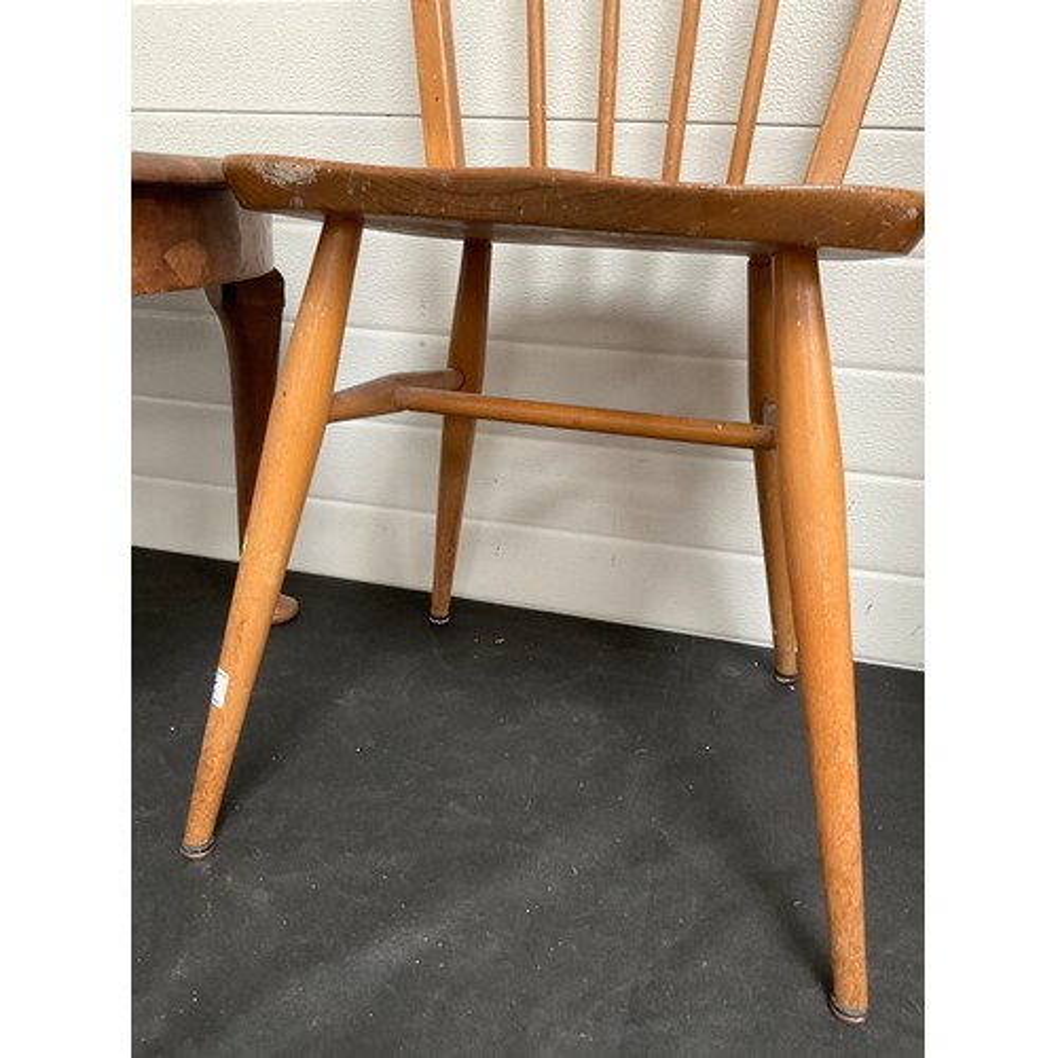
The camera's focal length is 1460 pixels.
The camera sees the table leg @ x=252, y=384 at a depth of 1200 millimeters.
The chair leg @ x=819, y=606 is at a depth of 841 millimeters.
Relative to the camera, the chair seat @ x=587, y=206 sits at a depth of 823 millimeters.
